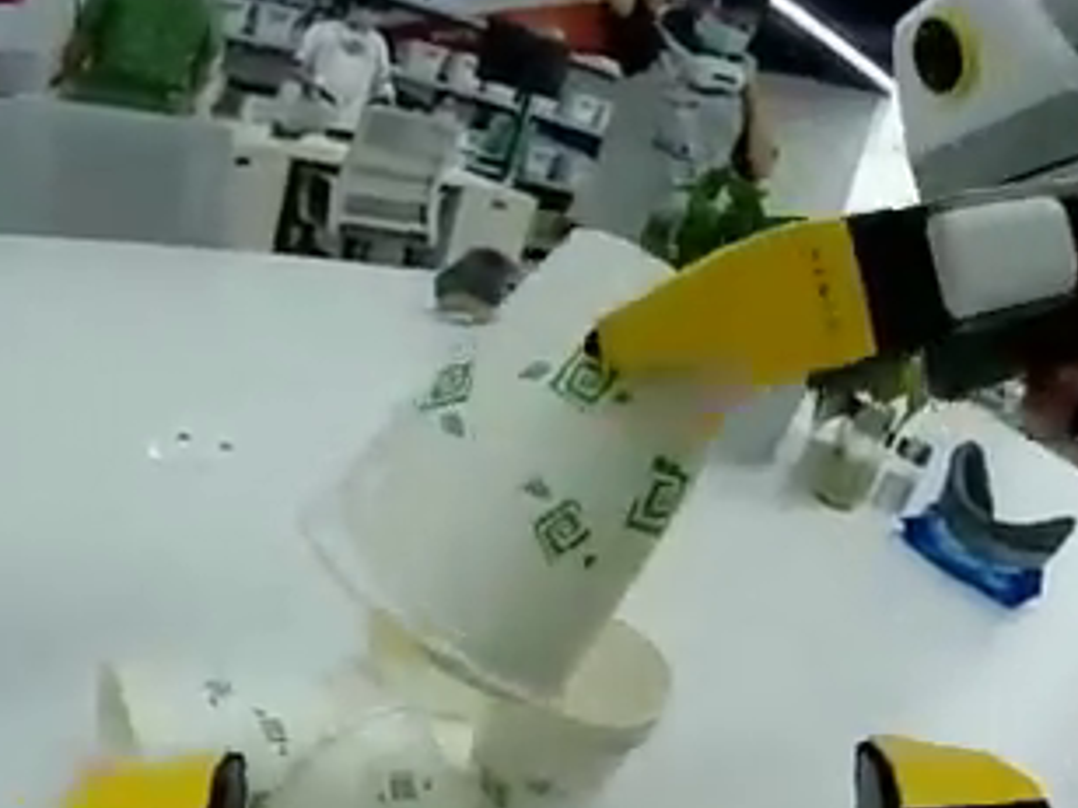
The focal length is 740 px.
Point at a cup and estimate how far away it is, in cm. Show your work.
Location: (516, 498)
Opposite edges: (443, 368), (647, 555)
Span in the image = √((647 - 443)² + (555 - 368)²) = 277 px
Physical span ≈ 5.9 cm
Distance = focal length · physical span / span in the image = 740 · 5.9 / 277 = 15.8 cm
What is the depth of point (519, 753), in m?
0.26
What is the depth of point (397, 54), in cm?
474.5
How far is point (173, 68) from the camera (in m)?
1.80
